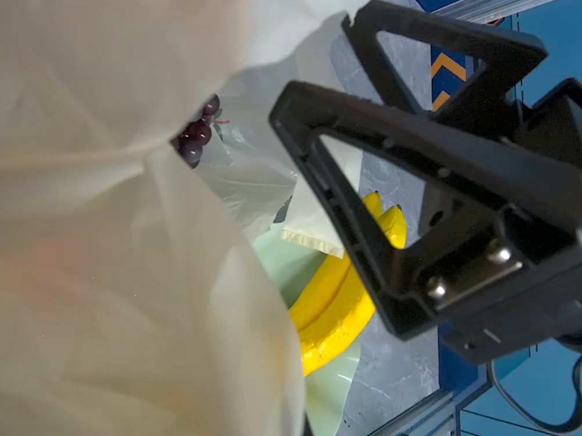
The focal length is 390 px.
[request] How far back from the lens is the surface at 371,288? A rough figure will do. Say it as you would aloud.
[reply] One hundred twenty-seven millimetres.
[request] camera to the surface at 460,229 distance pls
A rough figure will do. Say it as you would aloud.
[reply] One hundred twelve millimetres.
[request] Please identify which of the surface at 510,59 and the surface at 515,314 is nearest the camera.
[reply] The surface at 515,314.
